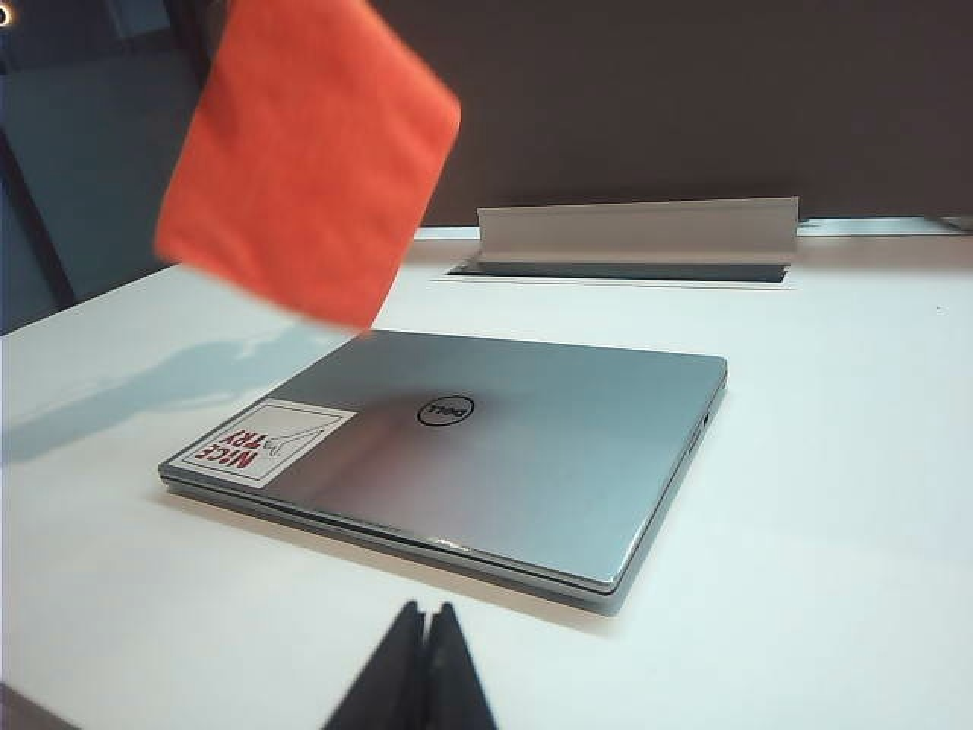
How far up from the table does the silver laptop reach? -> approximately 0.02m
